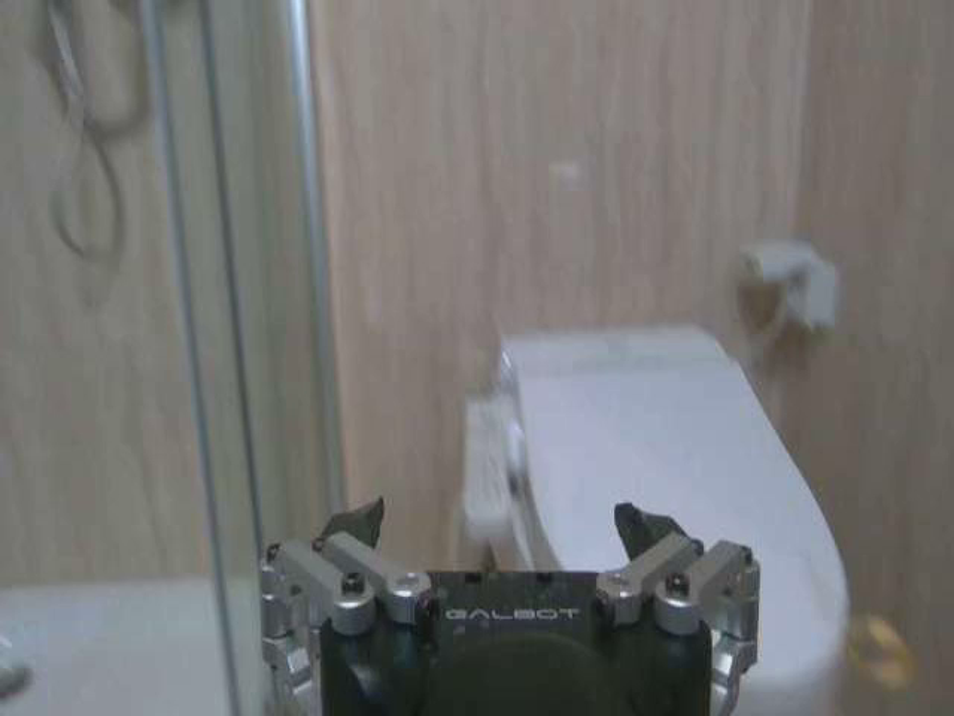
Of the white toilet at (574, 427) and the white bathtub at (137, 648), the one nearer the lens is the white toilet.
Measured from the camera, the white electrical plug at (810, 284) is 97.4 cm away.
